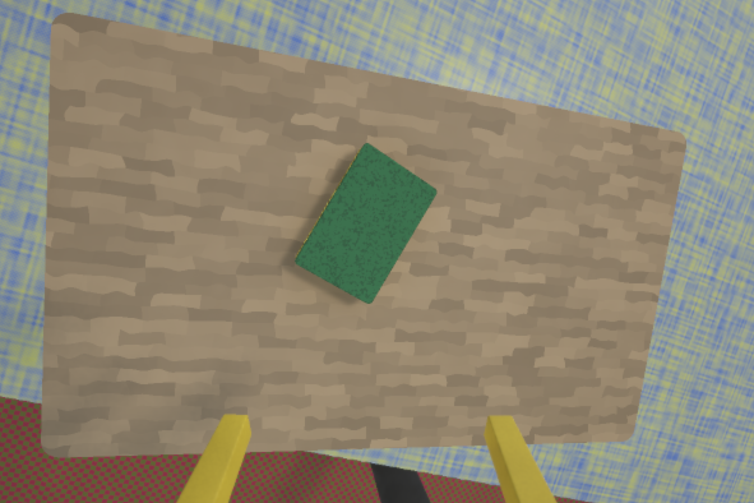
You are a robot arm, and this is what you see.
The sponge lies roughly 7.1 in from the fingertips.
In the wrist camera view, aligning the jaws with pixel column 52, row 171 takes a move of 9.0 in left and 1.5 in up.
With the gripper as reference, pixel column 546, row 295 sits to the right.
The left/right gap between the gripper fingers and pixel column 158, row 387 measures 6.7 in left.
